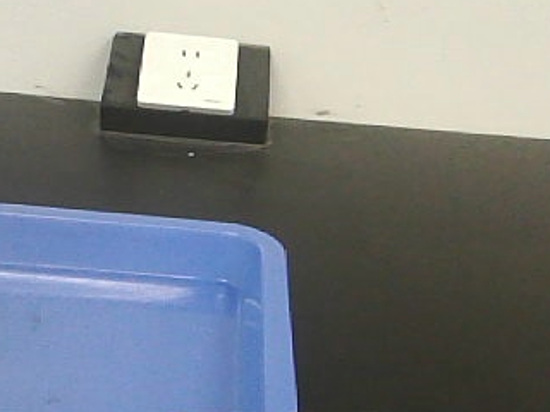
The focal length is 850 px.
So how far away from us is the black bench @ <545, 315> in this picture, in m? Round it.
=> Around 0.52 metres
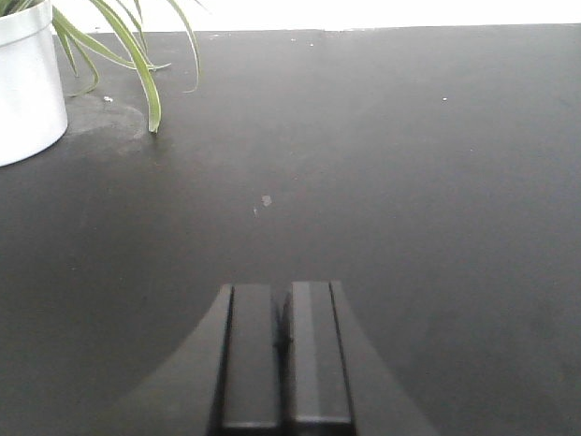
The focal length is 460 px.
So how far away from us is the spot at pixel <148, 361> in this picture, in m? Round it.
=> Around 0.26 metres
